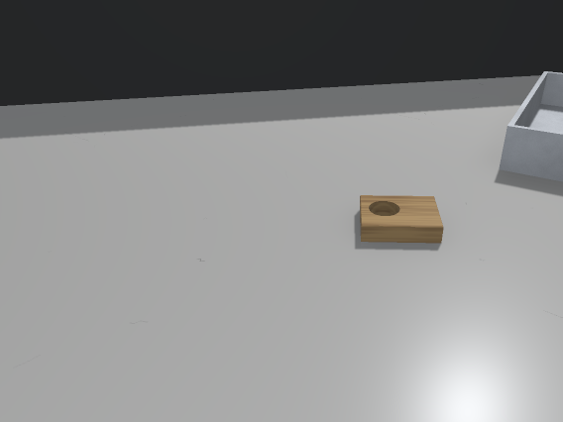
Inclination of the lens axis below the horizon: 30°
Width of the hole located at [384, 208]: 2.4cm
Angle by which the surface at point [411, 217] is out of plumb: 90°
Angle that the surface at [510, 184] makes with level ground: 0°
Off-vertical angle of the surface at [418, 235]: 0°
